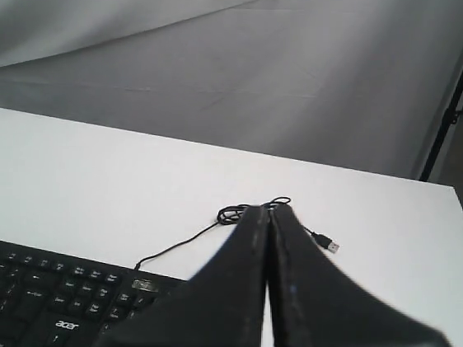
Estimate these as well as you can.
Relative to my gripper, is the keyboard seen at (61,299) on the left or the right? -> Pretty sure it's left.
How far must I push the gripper forward so the fingertips line up with the keyboard? -> Around 24.3 cm forward.
Teleop check: in the wrist view, should I jog up or down to line up with the keyboard, and how far? -> Go 22.7 cm down.
